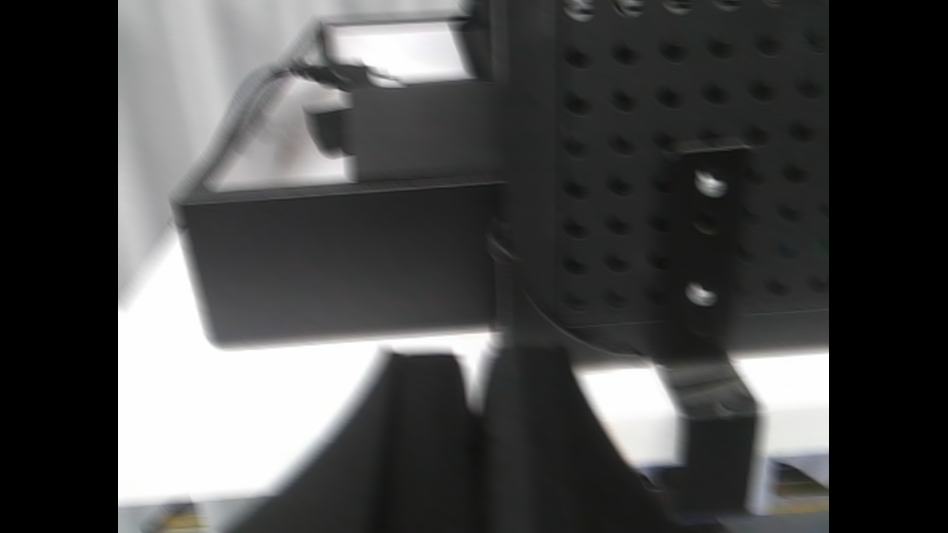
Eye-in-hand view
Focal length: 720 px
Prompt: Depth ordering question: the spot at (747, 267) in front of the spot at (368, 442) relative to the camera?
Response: no

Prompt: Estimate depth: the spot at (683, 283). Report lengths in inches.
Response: about 10.9 in

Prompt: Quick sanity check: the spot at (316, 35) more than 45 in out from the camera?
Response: no

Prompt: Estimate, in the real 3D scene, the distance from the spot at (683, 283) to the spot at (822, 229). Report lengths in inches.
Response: about 2.2 in

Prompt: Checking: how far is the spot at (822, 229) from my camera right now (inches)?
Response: about 10.7 in

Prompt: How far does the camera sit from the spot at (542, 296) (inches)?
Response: about 11.1 in

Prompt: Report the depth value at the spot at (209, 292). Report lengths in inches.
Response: about 12.2 in

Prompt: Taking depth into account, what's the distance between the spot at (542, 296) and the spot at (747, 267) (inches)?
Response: about 3.1 in

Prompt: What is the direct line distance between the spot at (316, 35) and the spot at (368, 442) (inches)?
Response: about 21.5 in

